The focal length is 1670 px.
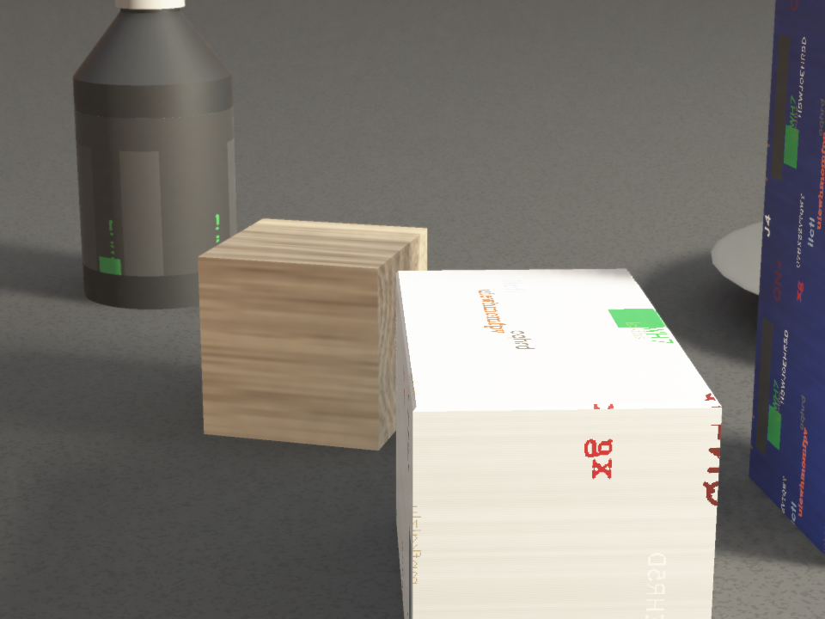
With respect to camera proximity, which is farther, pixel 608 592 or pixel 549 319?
pixel 549 319

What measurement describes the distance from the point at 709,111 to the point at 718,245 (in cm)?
56.5

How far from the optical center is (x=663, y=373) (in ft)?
1.259

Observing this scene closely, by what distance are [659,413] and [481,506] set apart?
4.4 centimetres

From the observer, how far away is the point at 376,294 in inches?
21.43

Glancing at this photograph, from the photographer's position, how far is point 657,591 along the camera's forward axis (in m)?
0.374

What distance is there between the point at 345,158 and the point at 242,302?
54.3cm

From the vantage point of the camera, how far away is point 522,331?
417 mm

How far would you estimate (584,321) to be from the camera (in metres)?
0.427

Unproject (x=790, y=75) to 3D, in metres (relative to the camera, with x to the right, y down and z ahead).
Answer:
(0.109, -0.068, 0.484)

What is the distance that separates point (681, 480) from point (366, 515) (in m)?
0.157

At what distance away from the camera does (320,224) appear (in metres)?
0.606

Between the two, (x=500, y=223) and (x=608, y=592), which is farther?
(x=500, y=223)

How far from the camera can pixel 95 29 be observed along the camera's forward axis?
1891 millimetres

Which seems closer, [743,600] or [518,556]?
[518,556]

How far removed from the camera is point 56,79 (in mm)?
1474

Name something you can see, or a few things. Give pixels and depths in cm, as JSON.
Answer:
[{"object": "cube", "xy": [303, 331], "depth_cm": 55.5}]

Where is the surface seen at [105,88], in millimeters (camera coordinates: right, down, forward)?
(-130, -94, 709)
